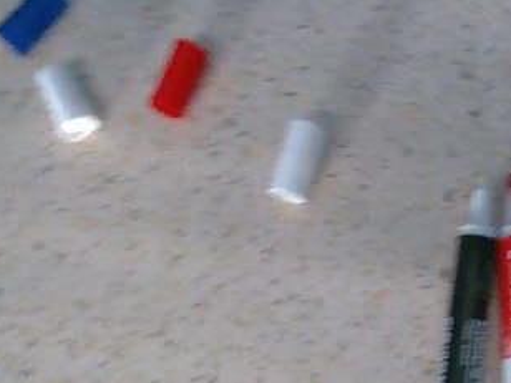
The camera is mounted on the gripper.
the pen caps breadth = 2.3 centimetres.
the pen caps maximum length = 3.6 centimetres.
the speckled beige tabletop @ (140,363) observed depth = 26.2 centimetres.
